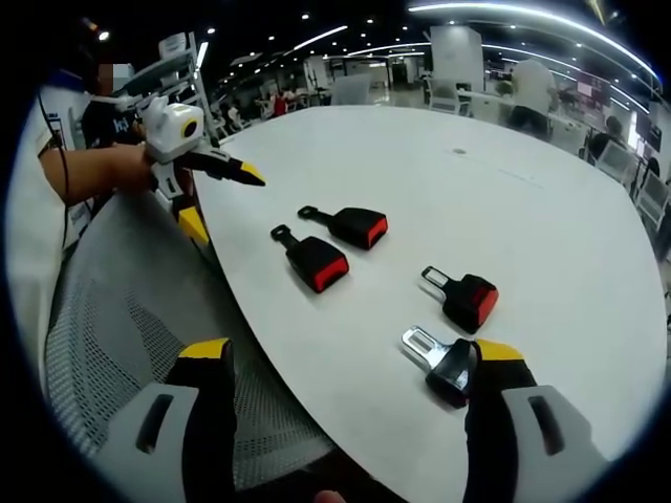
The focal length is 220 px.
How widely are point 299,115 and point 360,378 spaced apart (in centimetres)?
142.7

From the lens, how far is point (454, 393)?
14.1cm

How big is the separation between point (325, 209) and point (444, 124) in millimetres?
787

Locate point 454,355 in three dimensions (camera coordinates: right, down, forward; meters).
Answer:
(0.099, 0.091, 0.163)

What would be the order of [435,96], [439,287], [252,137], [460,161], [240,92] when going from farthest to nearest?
[240,92], [435,96], [252,137], [460,161], [439,287]

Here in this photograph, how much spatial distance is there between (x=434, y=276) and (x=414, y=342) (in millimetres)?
87

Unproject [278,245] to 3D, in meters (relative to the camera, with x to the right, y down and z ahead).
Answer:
(-0.097, -0.011, 0.330)

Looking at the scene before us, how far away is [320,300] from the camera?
250 mm

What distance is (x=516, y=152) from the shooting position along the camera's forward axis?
0.558 meters

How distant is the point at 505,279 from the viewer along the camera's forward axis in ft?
0.741

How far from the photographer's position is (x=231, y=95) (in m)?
3.443

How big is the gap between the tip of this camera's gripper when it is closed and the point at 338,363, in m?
0.078

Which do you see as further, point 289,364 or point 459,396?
point 289,364

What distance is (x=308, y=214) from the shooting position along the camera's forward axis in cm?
36.7

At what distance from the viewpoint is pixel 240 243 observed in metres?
0.348

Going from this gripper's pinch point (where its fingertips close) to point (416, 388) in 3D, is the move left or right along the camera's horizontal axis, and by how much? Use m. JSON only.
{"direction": "right", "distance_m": 0.062}

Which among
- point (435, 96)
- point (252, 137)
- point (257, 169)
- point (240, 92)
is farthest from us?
point (240, 92)

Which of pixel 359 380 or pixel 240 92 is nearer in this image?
pixel 359 380

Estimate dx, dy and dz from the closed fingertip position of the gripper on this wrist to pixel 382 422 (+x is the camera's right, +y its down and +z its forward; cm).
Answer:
(3.0, 8.0, 1.8)

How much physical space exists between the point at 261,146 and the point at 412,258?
0.819 metres

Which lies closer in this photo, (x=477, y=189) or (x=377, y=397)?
(x=377, y=397)

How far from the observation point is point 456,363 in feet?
0.516

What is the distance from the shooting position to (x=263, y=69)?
329.1 centimetres

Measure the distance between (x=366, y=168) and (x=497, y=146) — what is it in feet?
1.815

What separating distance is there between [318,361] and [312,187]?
0.357 m

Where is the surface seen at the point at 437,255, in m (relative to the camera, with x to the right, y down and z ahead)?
(0.126, 0.003, 0.274)

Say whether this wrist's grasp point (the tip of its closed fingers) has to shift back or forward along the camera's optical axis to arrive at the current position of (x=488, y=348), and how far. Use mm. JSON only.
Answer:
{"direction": "back", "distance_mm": 45}
